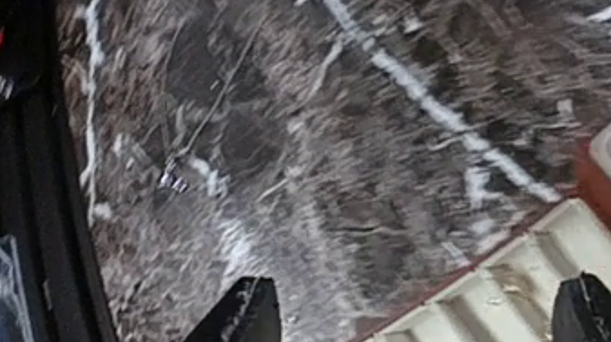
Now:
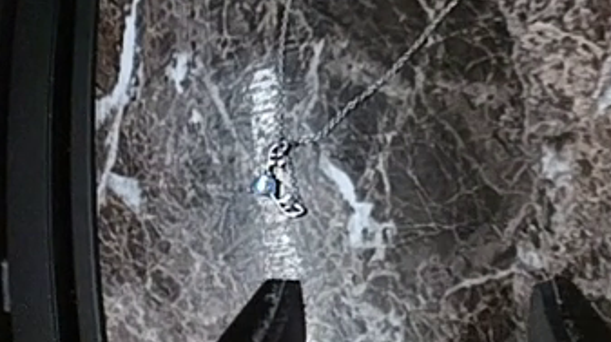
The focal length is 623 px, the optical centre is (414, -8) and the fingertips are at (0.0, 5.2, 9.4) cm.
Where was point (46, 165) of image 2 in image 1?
[59, 216]
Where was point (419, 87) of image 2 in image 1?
[228, 111]
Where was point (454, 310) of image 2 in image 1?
[263, 208]
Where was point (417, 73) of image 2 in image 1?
[225, 105]
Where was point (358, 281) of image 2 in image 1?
[216, 210]
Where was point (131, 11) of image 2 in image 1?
[88, 125]
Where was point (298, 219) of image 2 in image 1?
[184, 191]
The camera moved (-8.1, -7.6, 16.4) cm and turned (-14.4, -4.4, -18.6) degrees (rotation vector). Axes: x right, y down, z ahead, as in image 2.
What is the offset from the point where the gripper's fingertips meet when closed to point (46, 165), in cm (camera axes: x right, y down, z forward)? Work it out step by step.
Same point in image 1: (59, 216)
Lens distortion: noticeable, but triangulation still works here
Corrected for the turn = (59, 216) rotated by (14.4, 4.4, 18.6) degrees = (105, -58)
Parallax in y = -58 - 165 = -223 px
Pixels from centre = -58 - (-8) = -50 px
Depth = (focal length · move down - pixels from centre · move ahead) / parallax = (623 · (-7.6) - (-50) · 16.4) / (-223) = (-4734.8 - (-820)) / (-223) = -3914.8 / (-223) = 17.6 cm
Right of the camera ≈ -12.2 cm
Down from the camera ≈ 5.7 cm
Offset = (right, down, depth) - fingertips = (-12.2, 5.7, 17.6) - (0.0, 5.2, 9.4) = (-12.2, 0.5, 8.2) cm
Between the fingers? no
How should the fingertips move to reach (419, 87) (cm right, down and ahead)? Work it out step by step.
Same point in image 1: (228, 111)
Lens distortion: small
Corrected for the turn = (228, 111) rotated by (14.4, 4.4, 18.6) degrees = (277, -101)
Parallax in y = -101 - 87 = -188 px
Pixels from centre = -101 - (-8) = -93 px
Depth = (focal length · move down - pixels from centre · move ahead) / parallax = (623 · (-7.6) - (-93) · 16.4) / (-188) = (-4734.8 - (-1525.2)) / (-188) = -3209.6 / (-188) = 17.1 cm
Right of the camera = (x - centre x) · depth / focal length = (419 - 414) · 17.1 / 623 = 0.1 cm
Down from the camera = (y - centre y) · depth / focal length = (87 - (-8)) · 17.1 / 623 = 2.6 cm
Offset = (right, down, depth) - fingertips = (0.1, 2.6, 17.1) - (0.0, 5.2, 9.4) = (0.1, -2.6, 7.7) cm
Between the fingers? no
